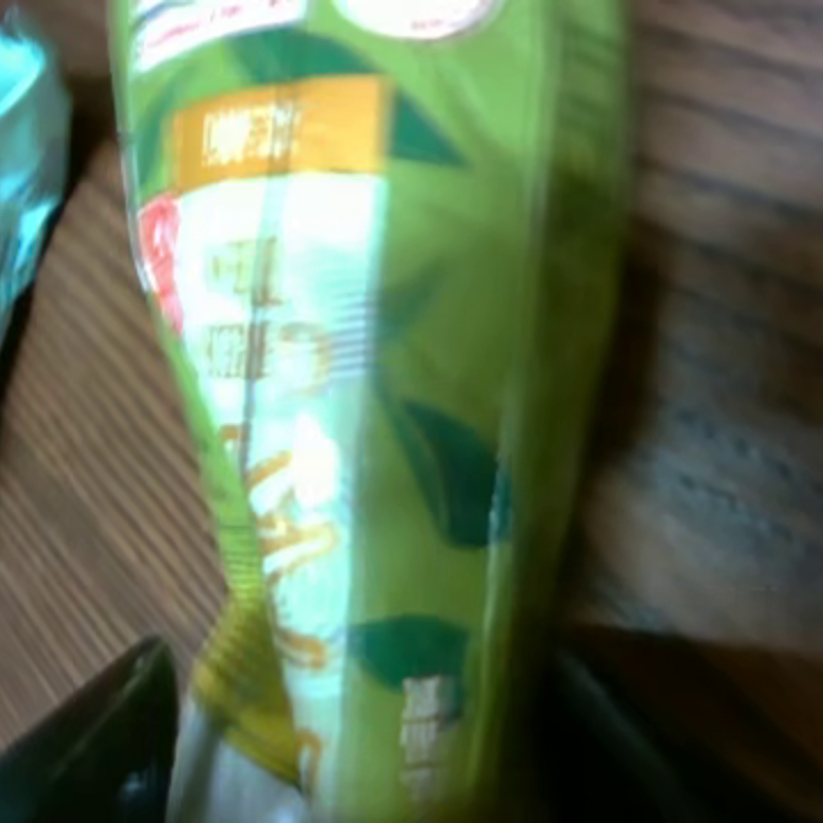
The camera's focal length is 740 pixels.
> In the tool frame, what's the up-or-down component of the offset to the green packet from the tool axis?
Up 6.3 cm
